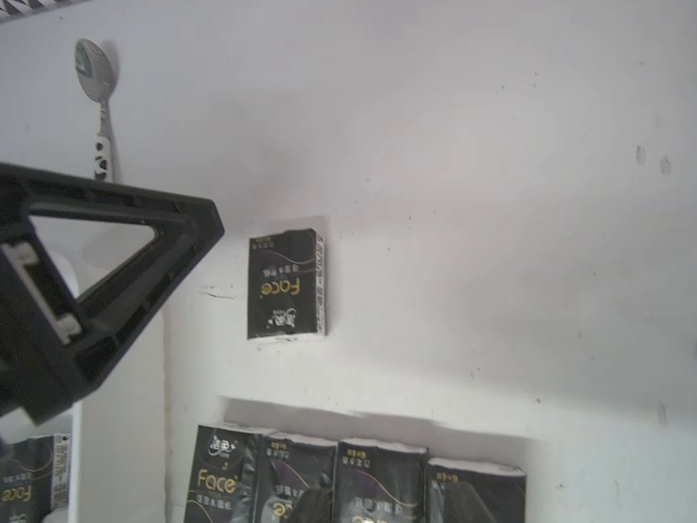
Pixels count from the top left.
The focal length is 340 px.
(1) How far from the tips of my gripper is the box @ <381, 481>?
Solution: About 8.0 cm
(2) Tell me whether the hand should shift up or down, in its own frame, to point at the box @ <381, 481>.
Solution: Down
